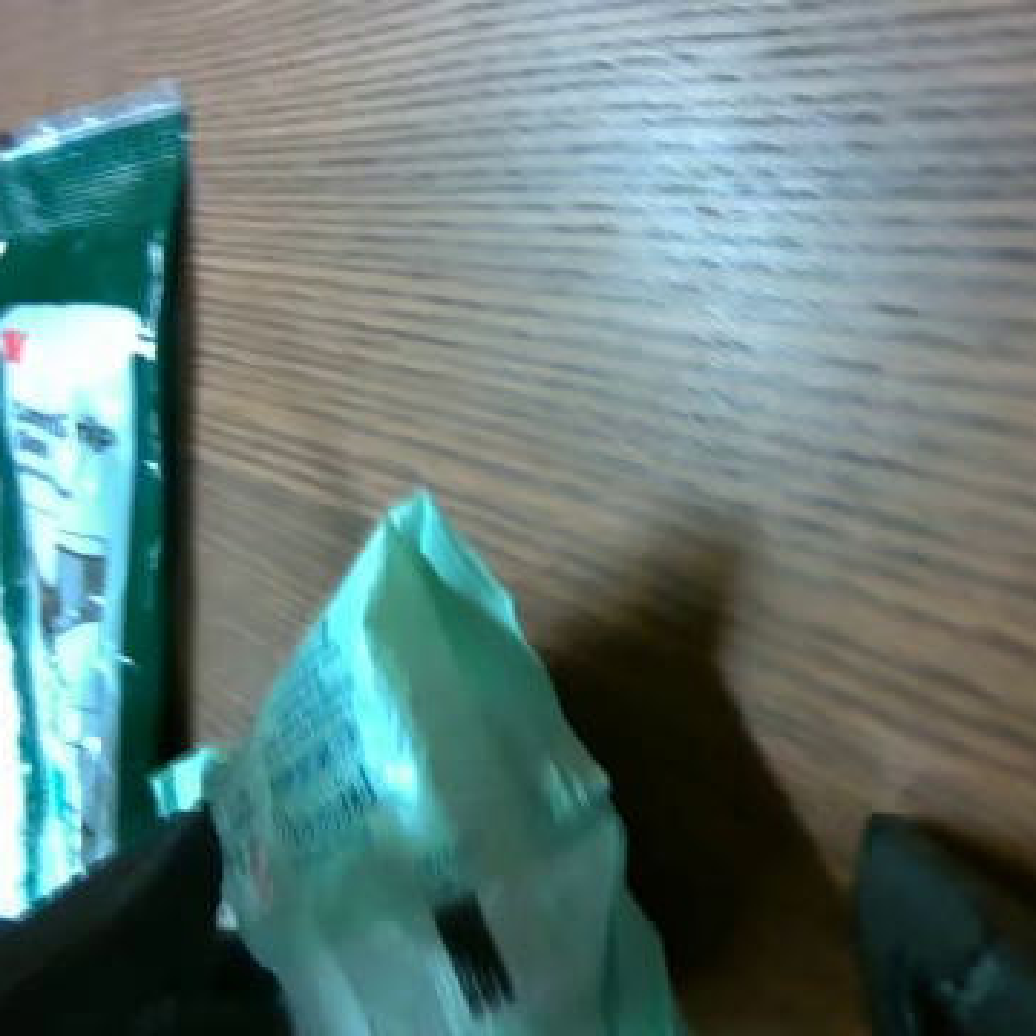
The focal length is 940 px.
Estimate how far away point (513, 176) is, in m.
0.124
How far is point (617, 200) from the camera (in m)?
0.113
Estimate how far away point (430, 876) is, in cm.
9.4
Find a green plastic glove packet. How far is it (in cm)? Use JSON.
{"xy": [418, 821], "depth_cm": 9.4}
